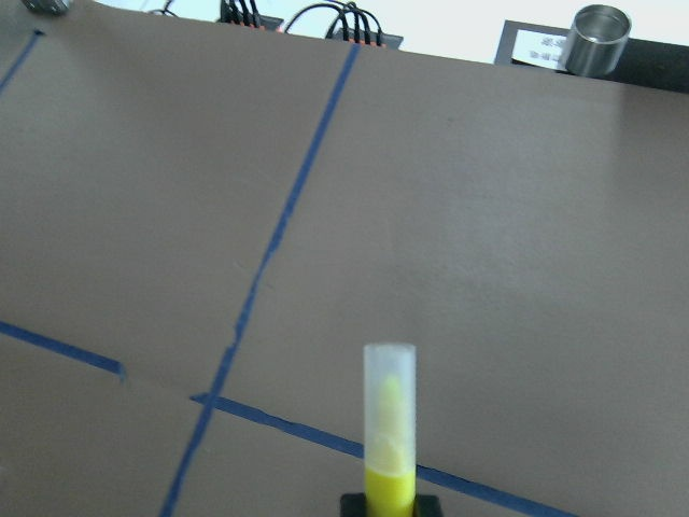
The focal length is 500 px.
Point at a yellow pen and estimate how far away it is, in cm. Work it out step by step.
Pixel: (389, 361)
Edge pixels: (365, 430), (415, 430)
Span in pixels = 415 - 365 = 50 px
Actual span ≈ 1.4 cm
Depth = focal length × actual span / span in pixels = 500 × 1.4 / 50 = 14.0 cm
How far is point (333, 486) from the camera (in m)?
0.375
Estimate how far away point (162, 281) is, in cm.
46.4
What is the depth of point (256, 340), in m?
0.430
